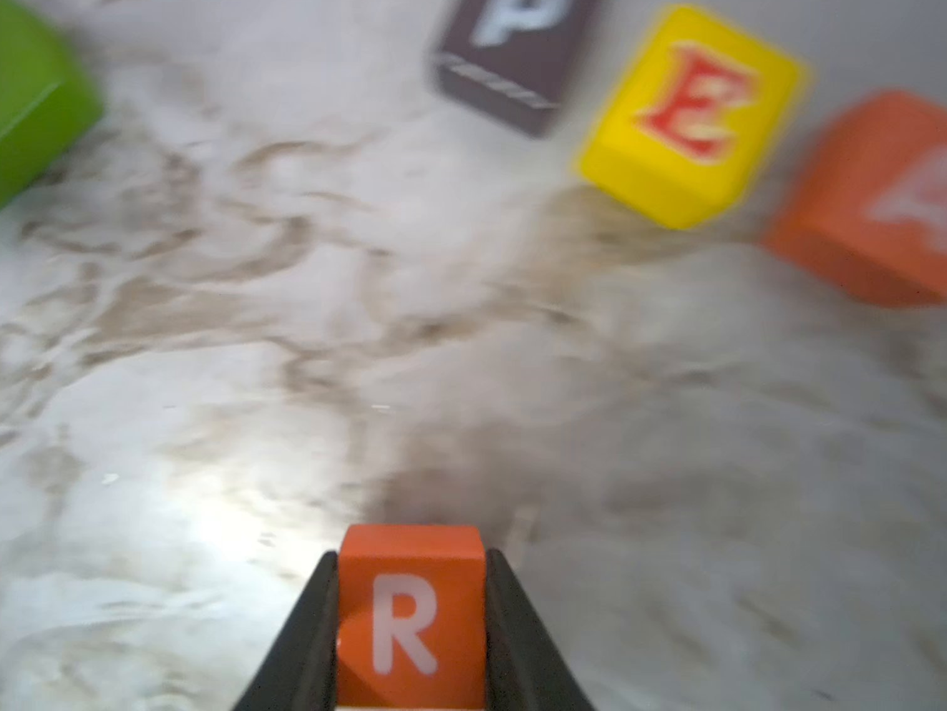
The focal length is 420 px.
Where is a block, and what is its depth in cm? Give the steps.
Position in the image: (710, 93)
Endpoints: (623, 79), (761, 162)
Apparent size = sqrt((761 - 623)^2 + (162 - 79)^2) = 161 px
Physical size ≈ 3.0 cm
Depth = focal length * physical size / apparent size = 420 * 3.0 / 161 = 7.8 cm
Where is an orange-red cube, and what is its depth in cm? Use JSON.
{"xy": [889, 223], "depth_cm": 8.0}
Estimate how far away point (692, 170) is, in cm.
8.1
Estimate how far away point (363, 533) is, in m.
0.089
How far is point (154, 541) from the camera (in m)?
0.114
